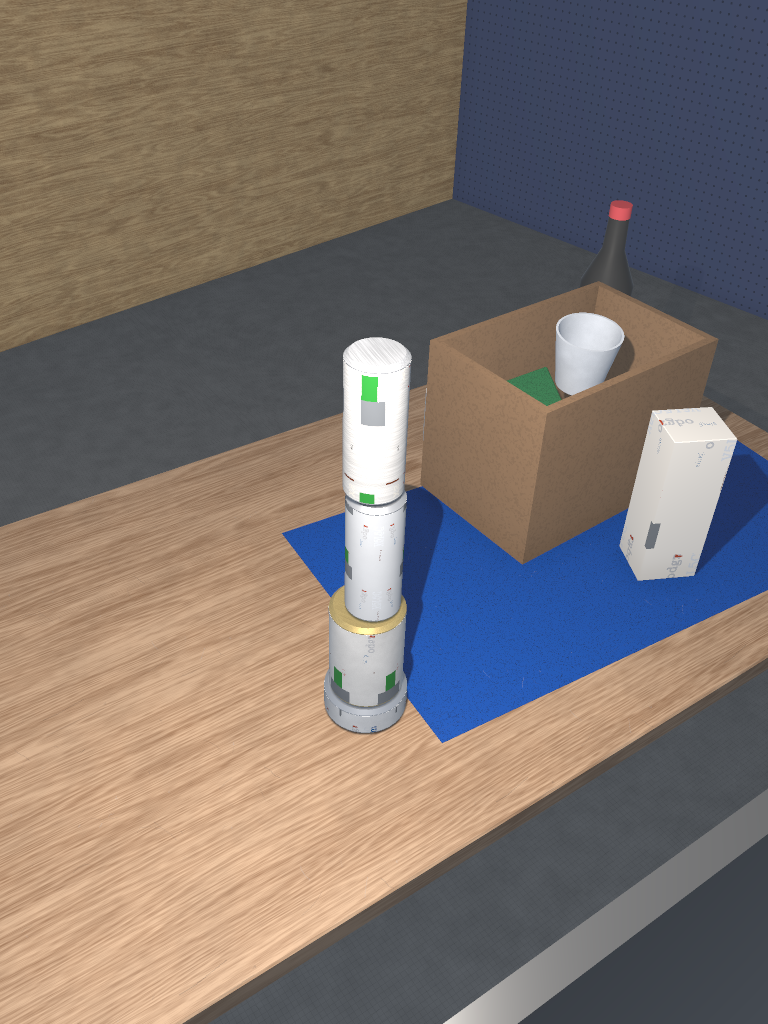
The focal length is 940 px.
**Question:** Tell me the distance from the viewpoint to the cup at (581, 362).
**Answer:** 45.7 in.

**Question:** Relative to the camera, is the can at (365, 654) nearer than the box at (676, 491)? Return a boolean.
**Answer:** True

**Question:** For this image, determine the depth of the surface at (640, 721).
**Answer:** 38.5 in.

**Question:** Tell me if the surface at (198, 3) is nearer to the camera than 50 in. Return a boolean.
**Answer:** False

**Question:** If I'm looking through this camera, how far away is the surface at (415, 626)?
**Answer:** 42.3 in.

